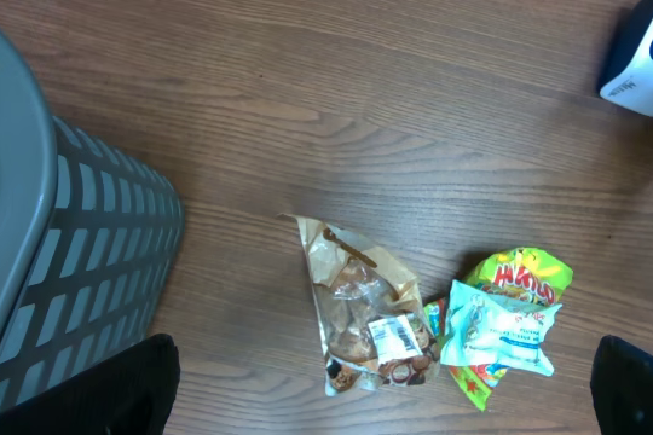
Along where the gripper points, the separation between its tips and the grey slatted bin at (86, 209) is 11.9 cm.
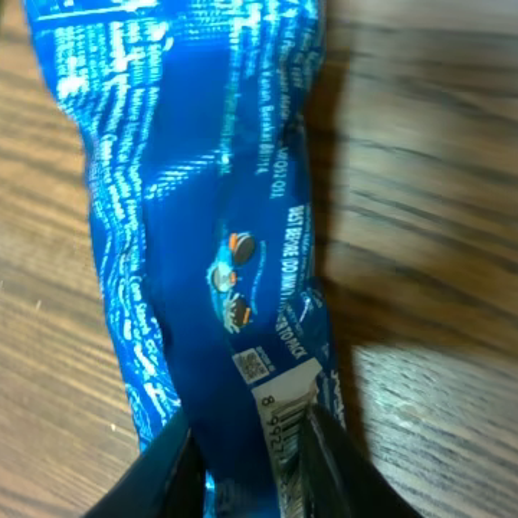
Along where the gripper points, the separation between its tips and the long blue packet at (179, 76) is 1.3 cm.
